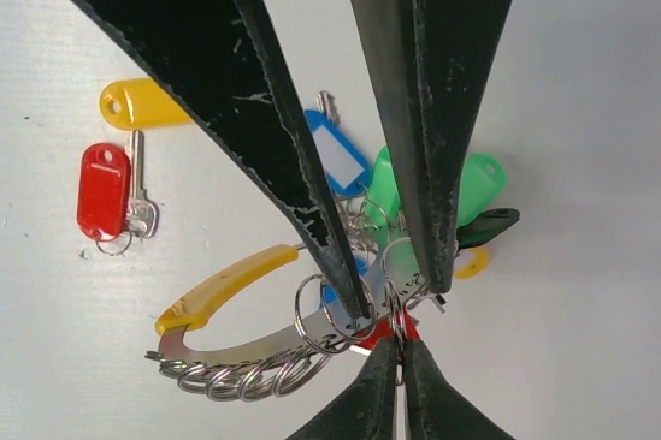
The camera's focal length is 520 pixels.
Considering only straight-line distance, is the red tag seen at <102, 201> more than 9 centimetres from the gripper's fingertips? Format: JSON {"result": true}
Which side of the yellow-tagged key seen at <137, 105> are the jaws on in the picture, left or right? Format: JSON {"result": "right"}
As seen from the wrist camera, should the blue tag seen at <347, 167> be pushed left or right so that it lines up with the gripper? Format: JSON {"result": "right"}
